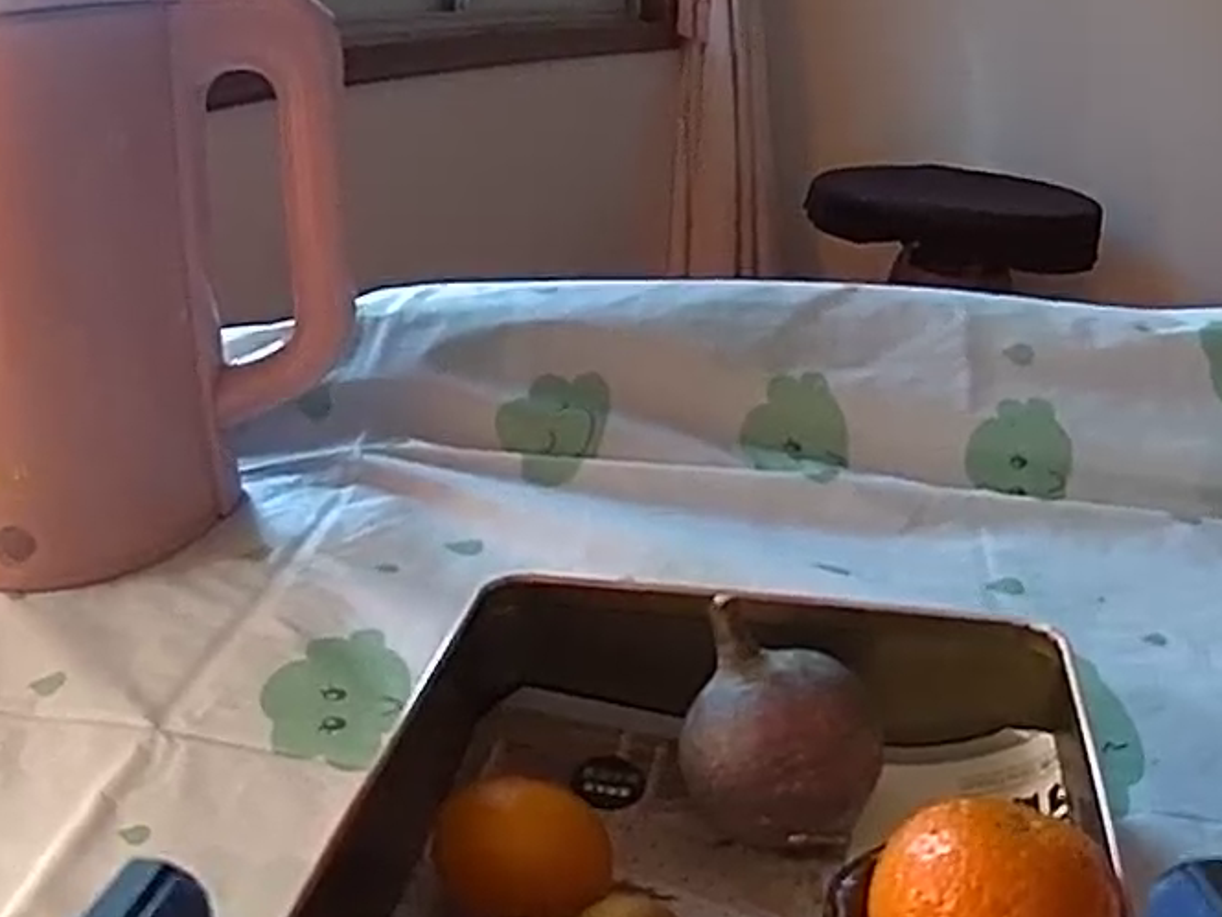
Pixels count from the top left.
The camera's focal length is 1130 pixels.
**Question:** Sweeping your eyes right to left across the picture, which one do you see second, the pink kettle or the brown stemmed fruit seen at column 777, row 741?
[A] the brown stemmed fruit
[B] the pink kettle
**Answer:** B

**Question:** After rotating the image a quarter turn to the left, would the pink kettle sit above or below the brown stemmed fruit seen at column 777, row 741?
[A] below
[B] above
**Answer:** A

